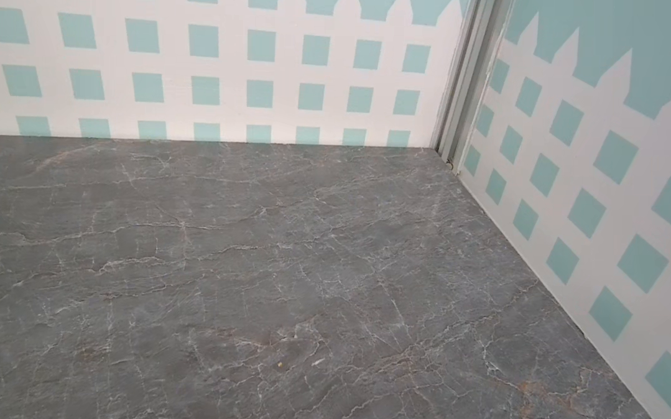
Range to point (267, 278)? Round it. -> Close to 30 centimetres.
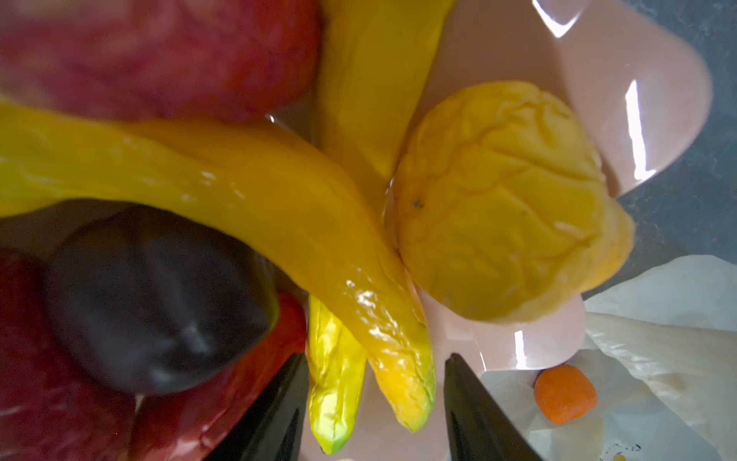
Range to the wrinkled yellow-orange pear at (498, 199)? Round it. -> Close to 6 centimetres.
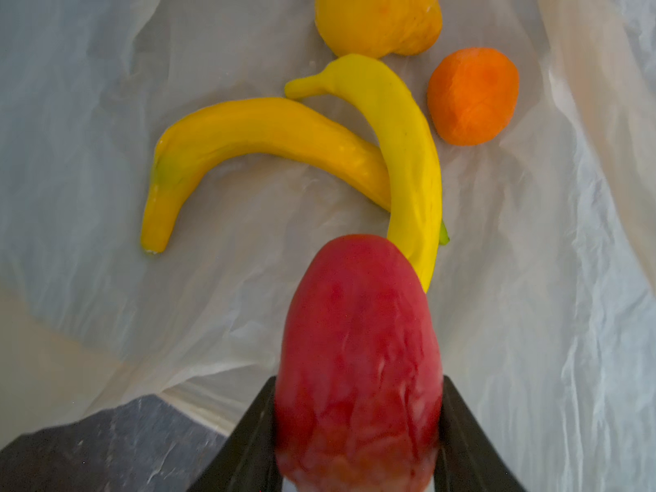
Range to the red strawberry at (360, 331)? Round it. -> Close to 7 centimetres.
